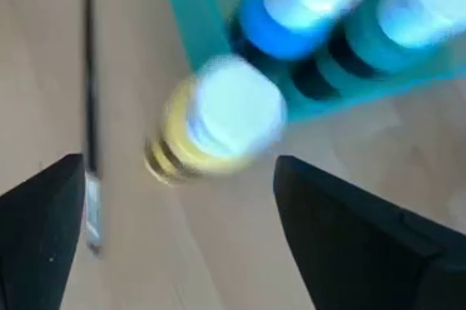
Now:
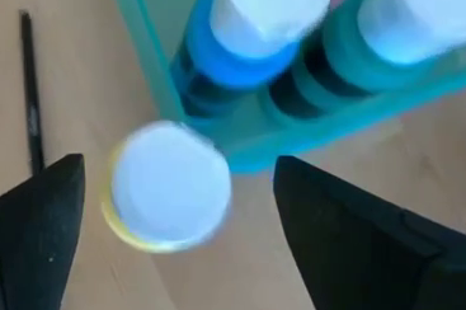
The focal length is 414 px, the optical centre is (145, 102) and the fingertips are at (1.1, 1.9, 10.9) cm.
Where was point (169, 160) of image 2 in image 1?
[241, 87]
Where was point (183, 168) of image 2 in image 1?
[251, 94]
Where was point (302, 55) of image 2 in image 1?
[326, 44]
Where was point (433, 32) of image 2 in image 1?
[435, 21]
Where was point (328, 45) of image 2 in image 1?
[349, 32]
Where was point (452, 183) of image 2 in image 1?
[437, 172]
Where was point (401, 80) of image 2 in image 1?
[405, 62]
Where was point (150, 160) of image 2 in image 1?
[226, 90]
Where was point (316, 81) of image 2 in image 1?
[336, 63]
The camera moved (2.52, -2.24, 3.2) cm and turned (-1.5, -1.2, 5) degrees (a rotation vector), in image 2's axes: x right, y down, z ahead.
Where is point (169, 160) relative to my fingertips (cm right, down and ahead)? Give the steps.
Match in image 1: (241, 87)
Lens distortion: small
With the camera's turn undone = (241, 87) rotated by (1.5, 1.2, -5) degrees = (248, 67)
Parallax in y = 67 - 160 = -93 px
Pixels from centre = 67 - 102 = -35 px
Depth = (focal length * move down - pixels from centre * move ahead) / parallax = (414 * (-2.24) - (-35) * 3.2) / (-93) = (-927.36 - (-112)) / (-93) = -815.36 / (-93) = 8.8 cm
Right of the camera = (x - centre x) * depth / focal length = (169 - 145) * 8.8 / 414 = 0.5 cm
Down from the camera = (y - centre y) * depth / focal length = (160 - 102) * 8.8 / 414 = 1.2 cm
Offset = (right, down, depth) - fingertips = (0.5, 1.2, 8.8) - (1.1, 1.9, 10.9) = (-0.6, -0.7, -2.1) cm
Between the fingers? maybe
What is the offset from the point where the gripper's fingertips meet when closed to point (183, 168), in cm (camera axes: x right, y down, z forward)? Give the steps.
Match in image 1: (251, 94)
Lens distortion: small
With the camera's turn undone = (251, 94) rotated by (1.5, 1.2, -5) degrees = (259, 73)
Parallax in y = 73 - 168 = -95 px
Pixels from centre = 73 - 102 = -29 px
Depth = (focal length * move down - pixels from centre * move ahead) / parallax = (414 * (-2.24) - (-29) * 3.2) / (-95) = (-927.36 - (-92.8)) / (-95) = -834.56 / (-95) = 8.8 cm
Right of the camera = (x - centre x) * depth / focal length = (183 - 145) * 8.8 / 414 = 0.8 cm
Down from the camera = (y - centre y) * depth / focal length = (168 - 102) * 8.8 / 414 = 1.4 cm
Offset = (right, down, depth) - fingertips = (0.8, 1.4, 8.8) - (1.1, 1.9, 10.9) = (-0.3, -0.5, -2.1) cm
Between the fingers? maybe
